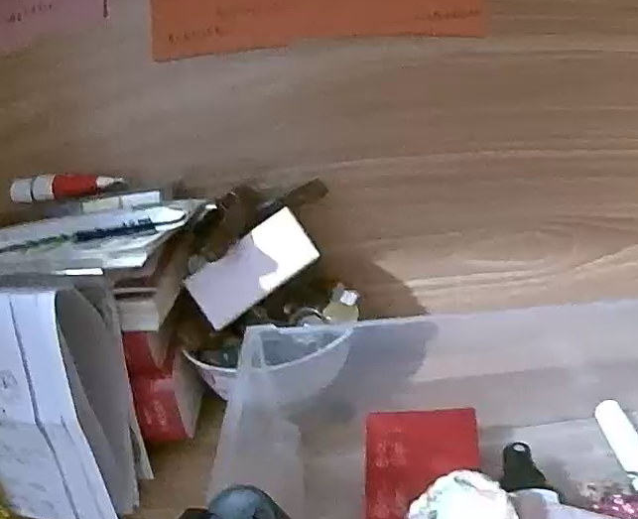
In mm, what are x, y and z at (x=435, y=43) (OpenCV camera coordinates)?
(67, -139, 368)

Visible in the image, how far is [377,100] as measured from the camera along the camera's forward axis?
0.381 metres

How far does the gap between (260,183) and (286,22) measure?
0.104 metres

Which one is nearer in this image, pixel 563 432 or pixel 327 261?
pixel 563 432

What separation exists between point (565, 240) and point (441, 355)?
170 millimetres

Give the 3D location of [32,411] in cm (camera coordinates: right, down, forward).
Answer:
(-14.0, 6.4, 26.1)

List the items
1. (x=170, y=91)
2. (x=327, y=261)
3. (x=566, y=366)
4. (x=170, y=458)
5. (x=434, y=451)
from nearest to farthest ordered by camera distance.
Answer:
(x=434, y=451) < (x=566, y=366) < (x=170, y=458) < (x=170, y=91) < (x=327, y=261)

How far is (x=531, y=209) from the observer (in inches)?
15.92

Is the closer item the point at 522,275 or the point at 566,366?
the point at 566,366

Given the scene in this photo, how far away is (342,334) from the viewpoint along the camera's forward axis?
0.302 meters

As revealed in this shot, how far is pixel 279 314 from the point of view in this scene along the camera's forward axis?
0.358 metres

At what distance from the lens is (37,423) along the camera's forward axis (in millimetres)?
262

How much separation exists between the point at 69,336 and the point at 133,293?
54mm

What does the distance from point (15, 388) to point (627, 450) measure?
29.9 cm

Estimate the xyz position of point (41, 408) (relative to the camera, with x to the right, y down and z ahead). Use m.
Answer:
(-0.134, 0.063, 0.261)

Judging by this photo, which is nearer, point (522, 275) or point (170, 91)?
point (170, 91)

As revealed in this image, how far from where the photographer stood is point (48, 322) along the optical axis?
0.246m

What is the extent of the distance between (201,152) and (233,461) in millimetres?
230

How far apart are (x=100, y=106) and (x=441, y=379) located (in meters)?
0.275

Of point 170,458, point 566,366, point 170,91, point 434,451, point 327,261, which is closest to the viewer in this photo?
point 434,451

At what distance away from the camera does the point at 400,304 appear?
42.5 centimetres

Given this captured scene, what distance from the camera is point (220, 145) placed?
1.274ft

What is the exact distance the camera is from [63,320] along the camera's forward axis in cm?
25.4
